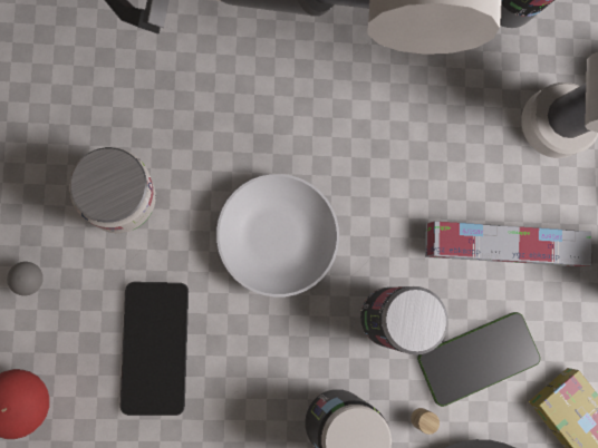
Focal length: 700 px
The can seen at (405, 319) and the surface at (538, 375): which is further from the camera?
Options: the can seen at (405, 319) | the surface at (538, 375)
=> the surface at (538, 375)
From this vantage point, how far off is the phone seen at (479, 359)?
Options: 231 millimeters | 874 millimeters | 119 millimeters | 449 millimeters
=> 874 millimeters
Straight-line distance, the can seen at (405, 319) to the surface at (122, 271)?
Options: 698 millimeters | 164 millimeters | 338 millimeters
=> 338 millimeters
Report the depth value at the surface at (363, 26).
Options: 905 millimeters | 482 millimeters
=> 905 millimeters
